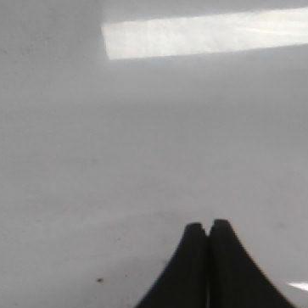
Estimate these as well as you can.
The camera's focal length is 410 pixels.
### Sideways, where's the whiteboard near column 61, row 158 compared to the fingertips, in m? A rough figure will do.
left 0.06 meters

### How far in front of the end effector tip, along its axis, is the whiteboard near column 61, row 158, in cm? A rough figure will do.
5 centimeters

